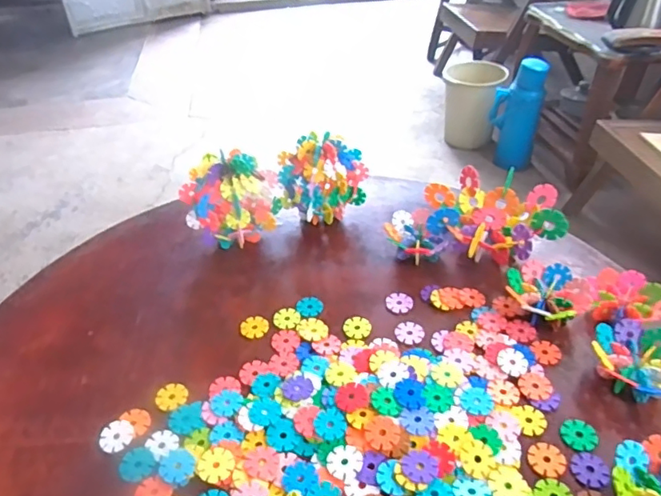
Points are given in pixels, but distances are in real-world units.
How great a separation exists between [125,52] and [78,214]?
1.21 metres

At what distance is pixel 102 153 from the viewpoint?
6.222ft

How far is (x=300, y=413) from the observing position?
1.701ft

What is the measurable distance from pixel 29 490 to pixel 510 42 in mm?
1834

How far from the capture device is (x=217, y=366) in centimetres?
57.4

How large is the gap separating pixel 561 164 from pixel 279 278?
4.101 feet

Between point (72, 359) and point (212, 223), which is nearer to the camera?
point (72, 359)

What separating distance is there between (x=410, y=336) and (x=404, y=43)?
2250 millimetres

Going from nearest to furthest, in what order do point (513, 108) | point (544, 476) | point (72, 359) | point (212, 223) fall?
point (544, 476) → point (72, 359) → point (212, 223) → point (513, 108)

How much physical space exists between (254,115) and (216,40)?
86.6cm

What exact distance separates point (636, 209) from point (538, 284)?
3.002 ft

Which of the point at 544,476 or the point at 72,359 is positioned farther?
the point at 72,359

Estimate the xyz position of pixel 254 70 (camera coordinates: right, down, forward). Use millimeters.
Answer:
(-331, -777, 2354)

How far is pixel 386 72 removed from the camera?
238.4 cm

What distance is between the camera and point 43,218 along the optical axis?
163.1 cm

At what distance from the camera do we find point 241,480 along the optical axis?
0.47 meters

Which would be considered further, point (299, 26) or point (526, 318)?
point (299, 26)

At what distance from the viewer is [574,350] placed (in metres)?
0.59

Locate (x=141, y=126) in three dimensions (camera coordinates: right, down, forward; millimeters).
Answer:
(-721, -465, 2046)

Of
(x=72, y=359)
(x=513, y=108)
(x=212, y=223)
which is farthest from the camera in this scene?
(x=513, y=108)

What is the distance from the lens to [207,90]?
2196 mm

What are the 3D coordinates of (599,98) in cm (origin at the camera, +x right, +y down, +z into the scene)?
(69.1, -38.3, 137.8)

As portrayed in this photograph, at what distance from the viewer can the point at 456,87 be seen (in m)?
1.74
